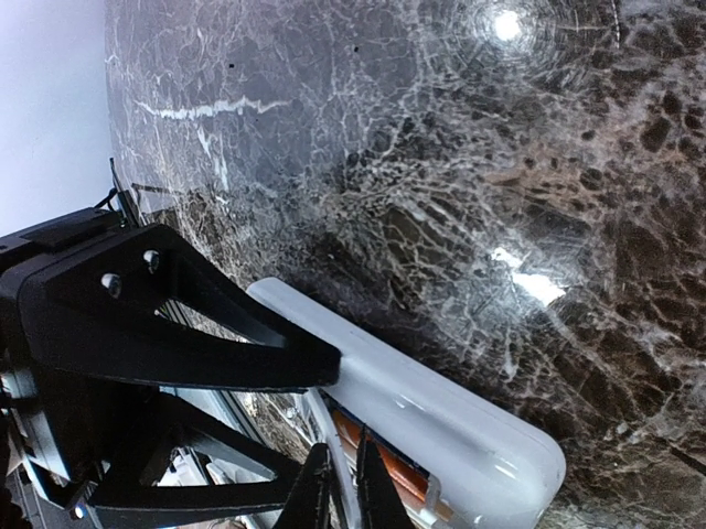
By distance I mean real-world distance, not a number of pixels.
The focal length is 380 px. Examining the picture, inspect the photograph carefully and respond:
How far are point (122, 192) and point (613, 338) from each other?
24.07 inches

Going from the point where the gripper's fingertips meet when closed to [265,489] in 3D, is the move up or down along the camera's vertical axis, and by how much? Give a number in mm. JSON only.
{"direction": "down", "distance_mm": 27}

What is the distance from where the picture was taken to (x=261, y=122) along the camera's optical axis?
130mm

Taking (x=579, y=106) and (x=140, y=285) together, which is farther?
(x=140, y=285)

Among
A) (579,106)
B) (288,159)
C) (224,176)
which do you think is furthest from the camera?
(224,176)

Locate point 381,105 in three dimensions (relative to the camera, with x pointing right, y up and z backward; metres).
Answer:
(0.009, 0.038, -0.085)

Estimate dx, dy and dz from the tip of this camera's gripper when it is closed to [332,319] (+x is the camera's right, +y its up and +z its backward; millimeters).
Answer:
(-4, 35, -25)

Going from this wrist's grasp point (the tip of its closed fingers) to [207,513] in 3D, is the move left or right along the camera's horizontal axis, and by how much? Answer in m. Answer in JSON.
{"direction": "left", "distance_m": 0.045}

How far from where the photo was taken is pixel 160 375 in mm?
77

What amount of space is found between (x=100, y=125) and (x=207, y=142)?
0.519m

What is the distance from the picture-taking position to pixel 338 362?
0.325ft

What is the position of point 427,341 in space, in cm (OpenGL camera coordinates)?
(2.3, -2.0, -9.8)

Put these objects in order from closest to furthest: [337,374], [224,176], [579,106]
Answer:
[579,106]
[337,374]
[224,176]

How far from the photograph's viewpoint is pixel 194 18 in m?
0.152

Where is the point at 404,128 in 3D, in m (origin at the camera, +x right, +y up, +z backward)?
(0.014, 0.031, -0.082)

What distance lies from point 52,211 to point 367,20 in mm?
706

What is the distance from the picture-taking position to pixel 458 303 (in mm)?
86

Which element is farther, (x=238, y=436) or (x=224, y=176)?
(x=224, y=176)

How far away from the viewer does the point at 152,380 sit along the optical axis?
0.253 feet

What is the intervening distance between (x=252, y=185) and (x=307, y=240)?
41 millimetres

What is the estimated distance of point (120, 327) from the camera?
71mm

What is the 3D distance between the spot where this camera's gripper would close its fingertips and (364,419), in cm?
1.2

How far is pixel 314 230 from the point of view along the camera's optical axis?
4.88 inches

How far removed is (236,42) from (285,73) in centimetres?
3.9

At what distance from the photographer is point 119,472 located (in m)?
0.104

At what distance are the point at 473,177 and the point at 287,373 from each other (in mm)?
63

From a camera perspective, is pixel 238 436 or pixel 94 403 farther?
pixel 238 436
